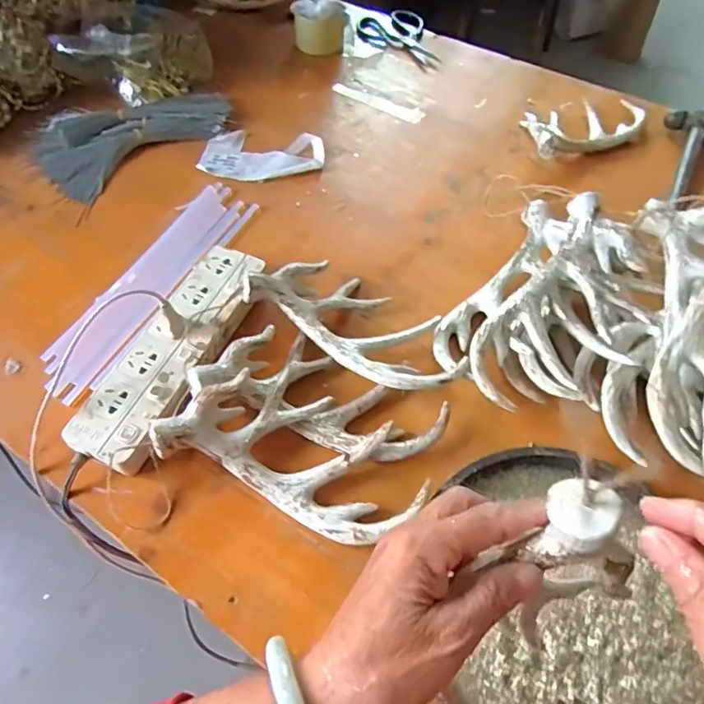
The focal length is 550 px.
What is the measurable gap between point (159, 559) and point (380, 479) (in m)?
0.196

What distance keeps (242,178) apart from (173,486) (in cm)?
43.9

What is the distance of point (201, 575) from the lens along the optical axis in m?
0.440

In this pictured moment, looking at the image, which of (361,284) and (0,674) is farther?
(0,674)

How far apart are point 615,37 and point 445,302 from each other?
231.3 cm

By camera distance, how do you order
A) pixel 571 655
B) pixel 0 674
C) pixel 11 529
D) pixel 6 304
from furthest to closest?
pixel 11 529, pixel 0 674, pixel 6 304, pixel 571 655

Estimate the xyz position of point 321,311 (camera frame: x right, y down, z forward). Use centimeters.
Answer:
(-3.2, -4.2, 57.4)

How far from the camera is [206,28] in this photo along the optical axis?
105.4 cm

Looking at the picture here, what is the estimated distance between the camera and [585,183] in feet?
2.569

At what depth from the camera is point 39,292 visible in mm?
571

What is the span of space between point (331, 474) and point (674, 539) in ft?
0.962

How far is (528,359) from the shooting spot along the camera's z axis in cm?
51.9

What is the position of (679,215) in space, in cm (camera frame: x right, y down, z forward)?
(30.4, -12.6, 51.2)

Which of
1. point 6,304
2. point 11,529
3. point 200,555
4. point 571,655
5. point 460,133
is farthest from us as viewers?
point 11,529

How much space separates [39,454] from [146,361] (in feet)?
0.399

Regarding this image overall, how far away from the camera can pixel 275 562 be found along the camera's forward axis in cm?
44.6

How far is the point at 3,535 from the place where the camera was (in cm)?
107.8

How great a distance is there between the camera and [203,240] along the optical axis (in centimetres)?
65.7

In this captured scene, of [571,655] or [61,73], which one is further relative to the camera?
[61,73]

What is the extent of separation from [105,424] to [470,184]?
52.7 centimetres

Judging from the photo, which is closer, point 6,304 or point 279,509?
point 279,509

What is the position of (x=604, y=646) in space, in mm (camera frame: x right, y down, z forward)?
(186, 216, 405)

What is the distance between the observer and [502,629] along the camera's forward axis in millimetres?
409
